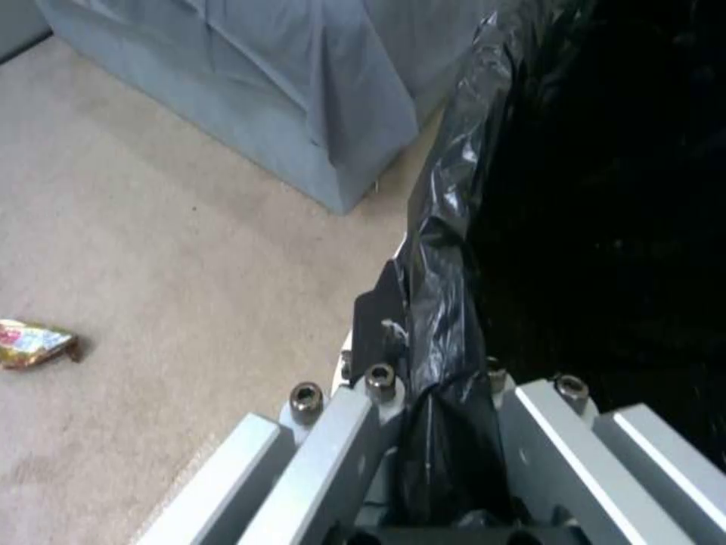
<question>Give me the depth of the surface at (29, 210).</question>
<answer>~809 mm</answer>
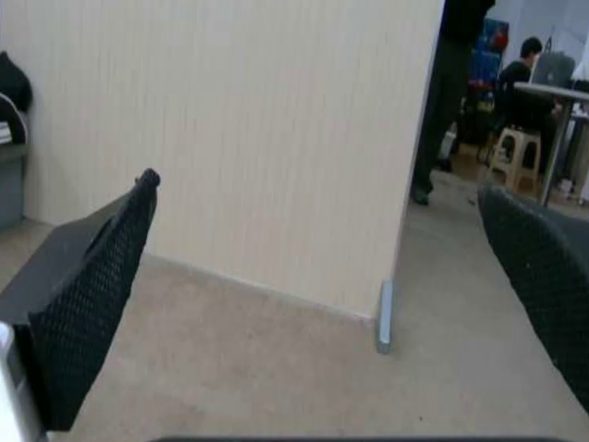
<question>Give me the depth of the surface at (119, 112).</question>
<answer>~1127 mm</answer>
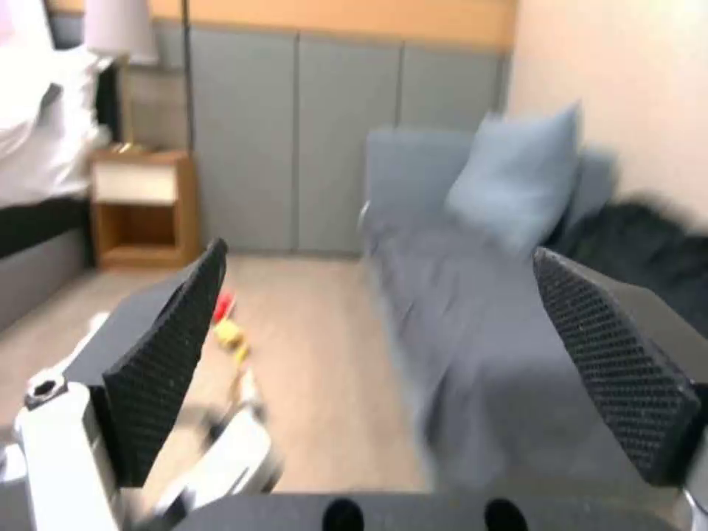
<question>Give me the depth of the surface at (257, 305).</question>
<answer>~1523 mm</answer>
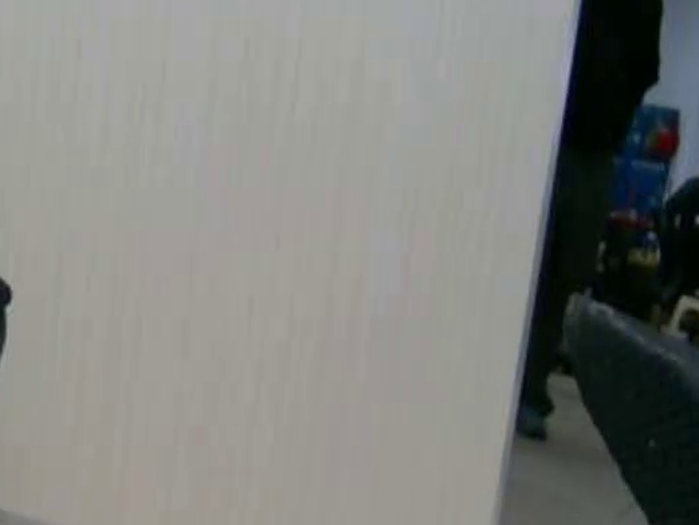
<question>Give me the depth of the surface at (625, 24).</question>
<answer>~2268 mm</answer>
